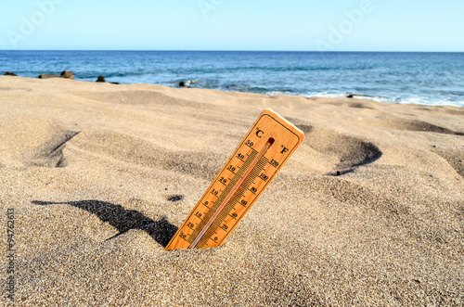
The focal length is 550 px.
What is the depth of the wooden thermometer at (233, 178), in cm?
45.9
